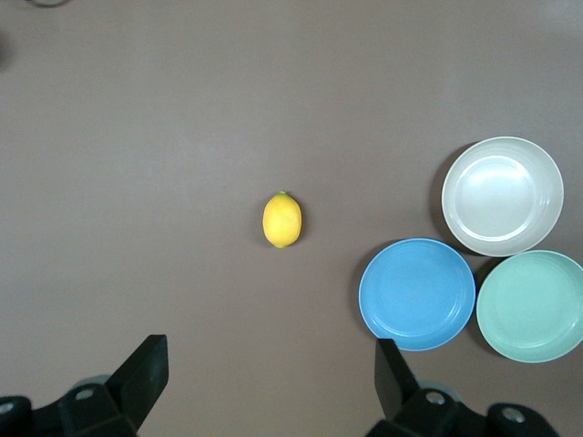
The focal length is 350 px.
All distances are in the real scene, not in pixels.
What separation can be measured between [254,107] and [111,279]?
1.323 feet

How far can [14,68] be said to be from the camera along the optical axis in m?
0.607

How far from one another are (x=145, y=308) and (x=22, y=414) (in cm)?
59.3

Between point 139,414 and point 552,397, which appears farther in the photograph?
point 552,397

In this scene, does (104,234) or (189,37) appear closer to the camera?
(189,37)

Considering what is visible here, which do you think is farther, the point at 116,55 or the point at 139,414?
the point at 116,55

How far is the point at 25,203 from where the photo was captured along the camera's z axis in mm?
631

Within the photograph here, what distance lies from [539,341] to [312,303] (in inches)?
15.88

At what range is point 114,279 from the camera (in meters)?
0.641

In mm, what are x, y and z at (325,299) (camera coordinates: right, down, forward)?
(56, 137, 631)

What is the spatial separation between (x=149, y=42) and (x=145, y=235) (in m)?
0.332

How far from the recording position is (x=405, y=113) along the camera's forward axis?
0.592 m

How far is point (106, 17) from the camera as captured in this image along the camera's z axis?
0.593 metres

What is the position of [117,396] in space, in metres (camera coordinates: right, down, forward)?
(-0.056, 0.056, 0.112)

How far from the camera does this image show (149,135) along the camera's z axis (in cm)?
61.0

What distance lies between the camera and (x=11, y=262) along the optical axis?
0.644 m

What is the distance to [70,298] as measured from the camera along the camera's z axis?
0.648m

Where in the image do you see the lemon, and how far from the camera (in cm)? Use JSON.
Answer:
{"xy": [283, 219], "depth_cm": 54.3}
